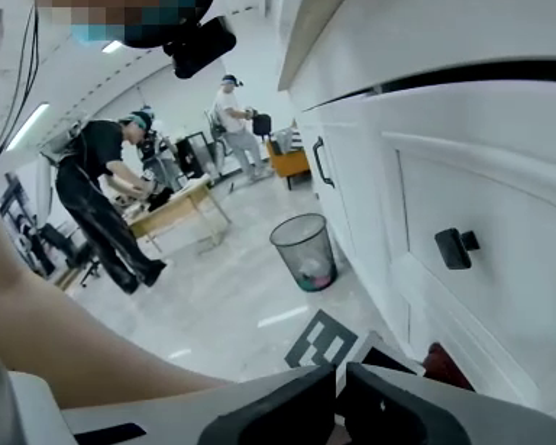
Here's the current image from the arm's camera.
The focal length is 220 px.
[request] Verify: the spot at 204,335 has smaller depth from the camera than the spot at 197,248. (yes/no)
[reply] Yes
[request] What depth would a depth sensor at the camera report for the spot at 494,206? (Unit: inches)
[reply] 3.3 in
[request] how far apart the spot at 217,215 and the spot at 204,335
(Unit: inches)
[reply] 63.9 in
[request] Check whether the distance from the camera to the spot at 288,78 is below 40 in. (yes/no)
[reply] Yes
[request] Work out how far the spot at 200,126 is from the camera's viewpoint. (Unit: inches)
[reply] 160.8 in
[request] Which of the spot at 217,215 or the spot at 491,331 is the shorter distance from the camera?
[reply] The spot at 491,331
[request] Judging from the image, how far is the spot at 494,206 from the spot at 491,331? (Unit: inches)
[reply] 4.0 in
